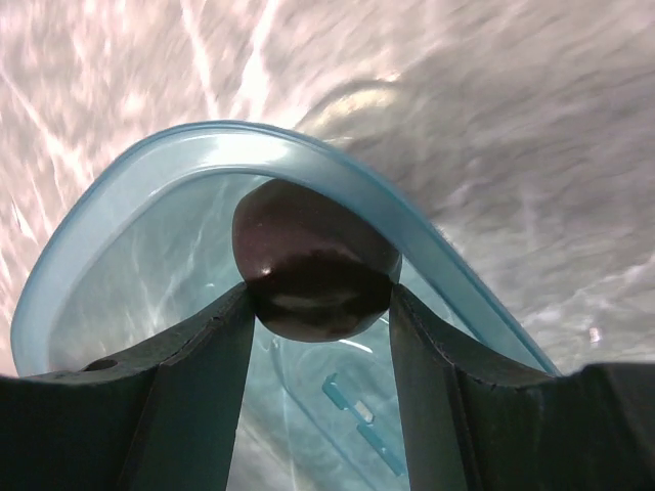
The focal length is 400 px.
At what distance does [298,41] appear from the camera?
0.546 feet

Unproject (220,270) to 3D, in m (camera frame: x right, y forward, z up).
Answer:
(-0.068, 0.236, -0.016)

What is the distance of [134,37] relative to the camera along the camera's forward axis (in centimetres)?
19.4

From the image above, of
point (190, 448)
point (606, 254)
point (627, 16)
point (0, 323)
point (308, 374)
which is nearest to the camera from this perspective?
point (190, 448)

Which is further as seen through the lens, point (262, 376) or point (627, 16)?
point (262, 376)

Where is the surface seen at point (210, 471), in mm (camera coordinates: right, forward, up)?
(-30, 97, -55)

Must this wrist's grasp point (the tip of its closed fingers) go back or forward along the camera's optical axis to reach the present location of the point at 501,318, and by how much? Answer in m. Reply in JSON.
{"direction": "forward", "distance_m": 0.028}

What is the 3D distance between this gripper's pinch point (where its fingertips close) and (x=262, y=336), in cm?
11.1

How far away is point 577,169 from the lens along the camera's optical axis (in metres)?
0.15

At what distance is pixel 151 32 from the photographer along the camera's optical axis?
190mm

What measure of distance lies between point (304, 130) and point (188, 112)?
2.52 inches

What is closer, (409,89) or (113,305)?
(409,89)

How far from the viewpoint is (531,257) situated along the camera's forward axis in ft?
0.55

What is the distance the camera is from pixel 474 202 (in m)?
0.17

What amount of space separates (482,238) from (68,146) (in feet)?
0.80

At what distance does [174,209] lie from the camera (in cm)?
22.9

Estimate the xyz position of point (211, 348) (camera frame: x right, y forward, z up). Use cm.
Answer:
(-3.0, 9.7, -2.5)

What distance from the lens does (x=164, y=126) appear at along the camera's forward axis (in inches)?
8.26

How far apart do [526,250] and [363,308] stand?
76mm

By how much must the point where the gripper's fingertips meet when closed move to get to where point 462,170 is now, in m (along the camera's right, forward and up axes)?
(0.057, 0.014, 0.048)

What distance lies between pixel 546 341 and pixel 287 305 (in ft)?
0.39

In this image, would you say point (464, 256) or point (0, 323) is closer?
point (464, 256)

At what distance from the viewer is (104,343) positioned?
0.32 m

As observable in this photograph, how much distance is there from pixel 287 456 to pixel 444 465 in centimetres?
24.8

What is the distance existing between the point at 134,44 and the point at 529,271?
21.4 cm

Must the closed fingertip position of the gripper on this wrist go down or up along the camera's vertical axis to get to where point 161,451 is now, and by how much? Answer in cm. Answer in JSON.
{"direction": "down", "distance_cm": 1.9}

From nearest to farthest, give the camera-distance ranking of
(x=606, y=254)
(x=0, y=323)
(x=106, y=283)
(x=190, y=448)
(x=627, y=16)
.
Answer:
(x=190, y=448), (x=627, y=16), (x=606, y=254), (x=106, y=283), (x=0, y=323)
